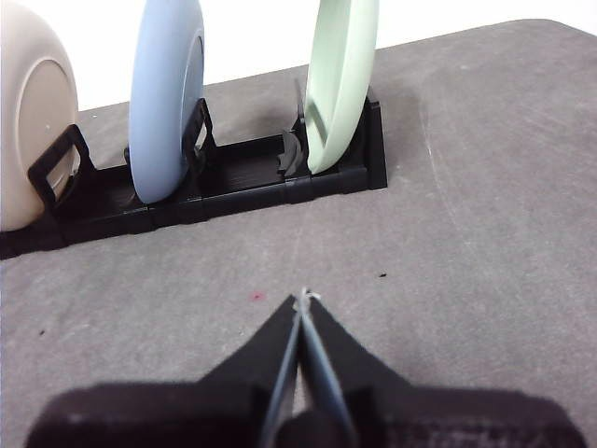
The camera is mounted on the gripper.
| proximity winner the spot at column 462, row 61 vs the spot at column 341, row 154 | spot at column 341, row 154 |
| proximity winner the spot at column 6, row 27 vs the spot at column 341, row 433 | spot at column 341, row 433 |
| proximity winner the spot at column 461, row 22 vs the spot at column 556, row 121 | spot at column 556, row 121 |
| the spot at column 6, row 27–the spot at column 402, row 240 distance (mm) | 338 |
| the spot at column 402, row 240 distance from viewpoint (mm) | 314 |
